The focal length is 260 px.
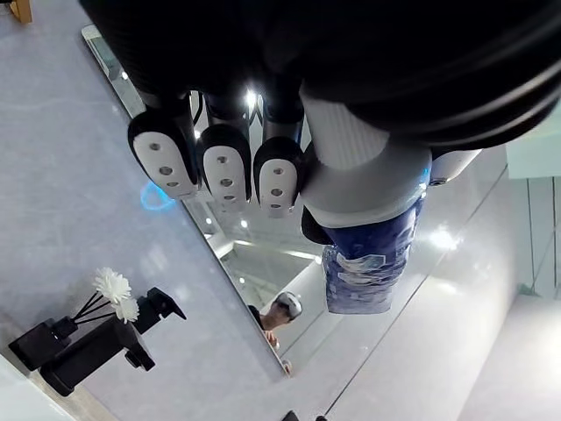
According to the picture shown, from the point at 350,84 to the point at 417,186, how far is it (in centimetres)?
3.3

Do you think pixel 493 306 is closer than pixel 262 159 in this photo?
No

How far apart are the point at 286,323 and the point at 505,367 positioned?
1.143 metres

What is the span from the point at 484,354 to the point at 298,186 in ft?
5.217

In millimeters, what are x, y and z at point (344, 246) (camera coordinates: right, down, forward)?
(20, 10, 92)

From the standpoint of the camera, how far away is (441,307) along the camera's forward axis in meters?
1.003

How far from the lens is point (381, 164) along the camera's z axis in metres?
0.066

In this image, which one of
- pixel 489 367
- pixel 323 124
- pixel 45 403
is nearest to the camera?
pixel 323 124

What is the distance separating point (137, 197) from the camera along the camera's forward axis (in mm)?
420

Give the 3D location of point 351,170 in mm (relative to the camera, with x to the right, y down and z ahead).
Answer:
(17, -13, 70)

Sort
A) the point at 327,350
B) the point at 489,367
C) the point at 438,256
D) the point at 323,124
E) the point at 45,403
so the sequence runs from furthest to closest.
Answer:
1. the point at 489,367
2. the point at 438,256
3. the point at 327,350
4. the point at 45,403
5. the point at 323,124

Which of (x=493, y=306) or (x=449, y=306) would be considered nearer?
(x=449, y=306)

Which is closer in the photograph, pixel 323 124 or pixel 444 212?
pixel 323 124

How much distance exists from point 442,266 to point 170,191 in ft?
3.645

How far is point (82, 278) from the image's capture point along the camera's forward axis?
0.382m

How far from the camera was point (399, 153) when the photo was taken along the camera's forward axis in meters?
0.064

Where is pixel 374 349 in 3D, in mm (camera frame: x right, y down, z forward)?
(263, 392, 796)

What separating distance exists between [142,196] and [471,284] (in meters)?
1.274

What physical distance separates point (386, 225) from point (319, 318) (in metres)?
0.639

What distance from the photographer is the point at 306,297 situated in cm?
63.6

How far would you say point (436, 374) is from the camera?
100.4cm

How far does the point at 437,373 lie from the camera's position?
100.8 centimetres

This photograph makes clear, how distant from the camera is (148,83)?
0.200ft
